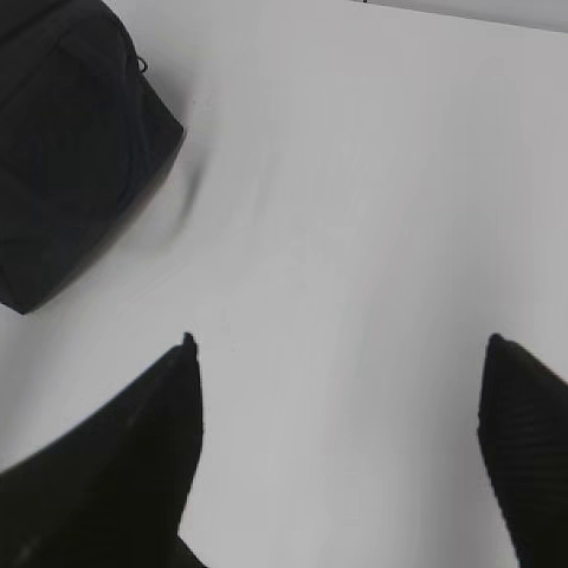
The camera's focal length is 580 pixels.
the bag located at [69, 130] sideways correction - left by 19 cm
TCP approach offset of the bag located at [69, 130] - 33 cm
